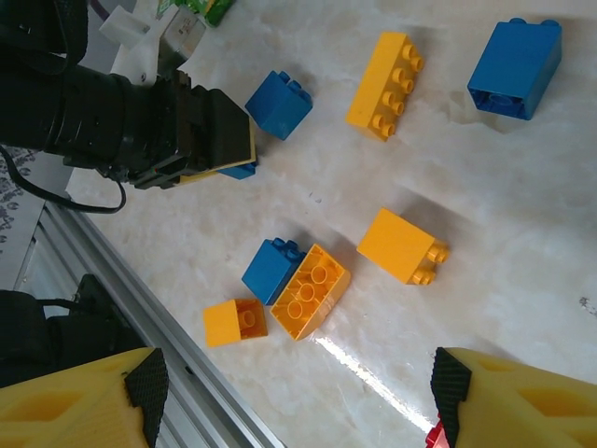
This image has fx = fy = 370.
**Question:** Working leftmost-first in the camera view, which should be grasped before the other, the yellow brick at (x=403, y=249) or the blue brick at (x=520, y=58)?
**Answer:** the yellow brick

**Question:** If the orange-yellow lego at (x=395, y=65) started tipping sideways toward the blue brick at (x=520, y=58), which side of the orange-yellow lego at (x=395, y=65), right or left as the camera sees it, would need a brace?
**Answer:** right

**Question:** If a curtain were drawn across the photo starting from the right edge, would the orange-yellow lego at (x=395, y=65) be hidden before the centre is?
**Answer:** yes

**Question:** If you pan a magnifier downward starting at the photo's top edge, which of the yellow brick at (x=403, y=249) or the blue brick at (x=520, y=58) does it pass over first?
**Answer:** the blue brick

